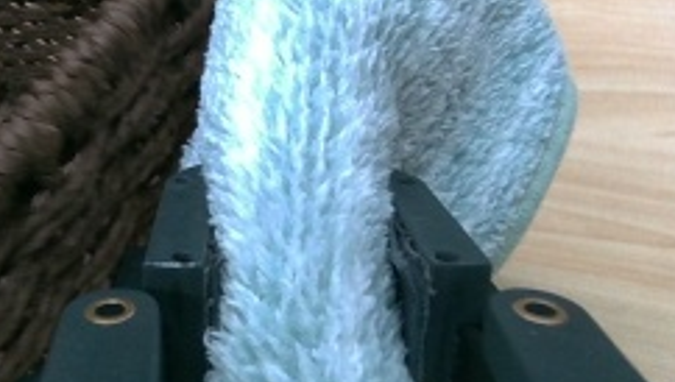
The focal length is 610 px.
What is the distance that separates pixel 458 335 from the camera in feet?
0.258

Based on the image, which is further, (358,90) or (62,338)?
(358,90)

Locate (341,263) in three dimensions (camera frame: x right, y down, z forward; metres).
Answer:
(0.000, 0.009, 0.080)

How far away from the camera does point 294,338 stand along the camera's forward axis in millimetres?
76

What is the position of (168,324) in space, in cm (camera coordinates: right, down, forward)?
(-2.1, 1.6, 7.3)

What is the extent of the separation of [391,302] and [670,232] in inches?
6.54

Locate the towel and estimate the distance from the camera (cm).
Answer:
(375, 20), 8.8 cm

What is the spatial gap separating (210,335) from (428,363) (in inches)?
1.08

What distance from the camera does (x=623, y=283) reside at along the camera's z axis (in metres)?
0.207

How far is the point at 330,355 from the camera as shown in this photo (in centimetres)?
7.6

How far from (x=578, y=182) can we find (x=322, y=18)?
0.561ft

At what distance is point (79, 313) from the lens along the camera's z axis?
66 mm

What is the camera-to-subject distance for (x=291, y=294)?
0.252 feet

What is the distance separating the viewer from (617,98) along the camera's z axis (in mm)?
254

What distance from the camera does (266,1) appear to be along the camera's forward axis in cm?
8.4

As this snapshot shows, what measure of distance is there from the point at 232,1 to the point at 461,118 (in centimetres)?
5.5

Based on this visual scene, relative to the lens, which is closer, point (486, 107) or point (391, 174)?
point (391, 174)

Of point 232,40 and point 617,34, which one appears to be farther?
point 617,34
